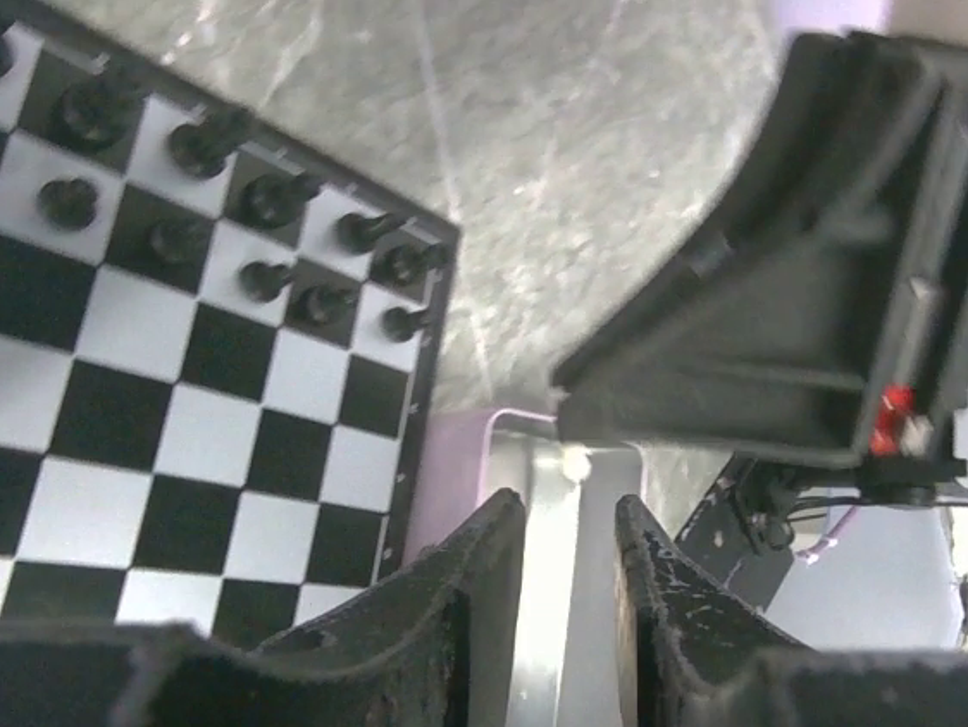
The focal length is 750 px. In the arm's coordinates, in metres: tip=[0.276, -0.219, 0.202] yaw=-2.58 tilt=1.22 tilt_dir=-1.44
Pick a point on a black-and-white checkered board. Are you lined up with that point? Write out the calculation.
Black-and-white checkered board: pixel (145, 452)
Where the gripper would land if it went straight down: (209, 502)
Offset right in the image: about -0.023 m
Offset up in the image: about 0.017 m
Image right, in the arm's axes = (cos(yaw), sin(yaw)) = (cos(-2.58), sin(-2.58)) = (-0.846, -0.533)
Image up, in the arm's axes = (-sin(yaw), cos(yaw)) = (0.533, -0.846)
Move = offset right * image right + offset up * image up = -0.023 * (-0.846, -0.533) + 0.017 * (0.533, -0.846) = (0.029, -0.002) m
Target = tip + move = (0.276, -0.219) + (0.029, -0.002) = (0.305, -0.221) m
Distance to move = sqrt(0.029^2 + (-0.002)^2) = 0.029 m
Lined up (within 0.02 m)? 0.029 >= 0.02, so no
